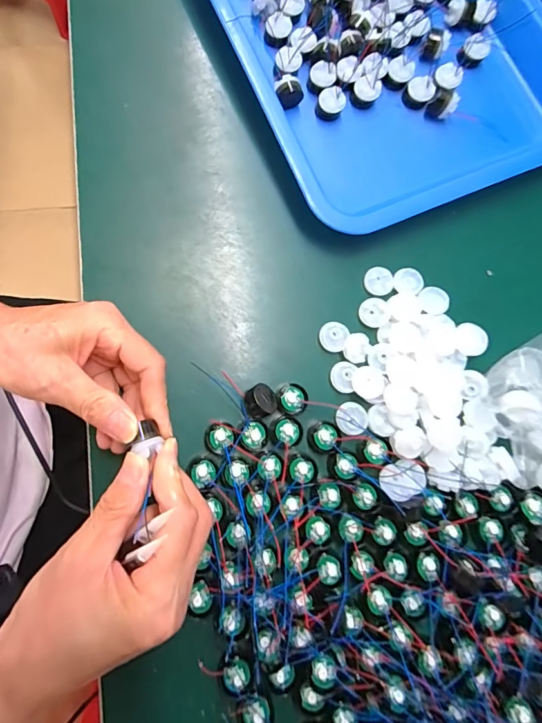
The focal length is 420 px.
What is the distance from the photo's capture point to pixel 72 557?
0.212 meters

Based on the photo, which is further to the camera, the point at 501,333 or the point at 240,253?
the point at 501,333

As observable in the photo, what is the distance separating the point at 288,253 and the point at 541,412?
205 mm

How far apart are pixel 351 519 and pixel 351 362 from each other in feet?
0.331

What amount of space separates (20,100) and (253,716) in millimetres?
1364

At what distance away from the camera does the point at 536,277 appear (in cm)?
36.3

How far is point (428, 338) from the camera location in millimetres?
322

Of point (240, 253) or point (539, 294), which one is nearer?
point (240, 253)

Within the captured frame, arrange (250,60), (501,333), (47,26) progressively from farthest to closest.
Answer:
1. (47,26)
2. (501,333)
3. (250,60)

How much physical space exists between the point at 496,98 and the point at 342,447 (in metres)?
0.321

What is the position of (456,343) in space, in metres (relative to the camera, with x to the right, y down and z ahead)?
(0.130, -0.019, 0.326)

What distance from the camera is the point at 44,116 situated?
1010 millimetres

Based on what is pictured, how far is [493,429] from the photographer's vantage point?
1.045 feet

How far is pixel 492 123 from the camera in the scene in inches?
13.94

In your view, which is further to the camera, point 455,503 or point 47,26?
point 47,26

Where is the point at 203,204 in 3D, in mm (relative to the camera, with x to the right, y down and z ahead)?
(-53, -124, 308)

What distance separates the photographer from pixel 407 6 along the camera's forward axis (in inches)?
13.14

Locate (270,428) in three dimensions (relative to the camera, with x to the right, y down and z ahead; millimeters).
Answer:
(-3, 40, 301)

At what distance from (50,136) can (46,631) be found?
4.015ft

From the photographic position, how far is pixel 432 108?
341mm

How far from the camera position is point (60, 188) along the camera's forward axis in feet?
3.282

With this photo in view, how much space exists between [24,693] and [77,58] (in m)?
0.410

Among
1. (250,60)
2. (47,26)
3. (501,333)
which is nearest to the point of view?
(250,60)
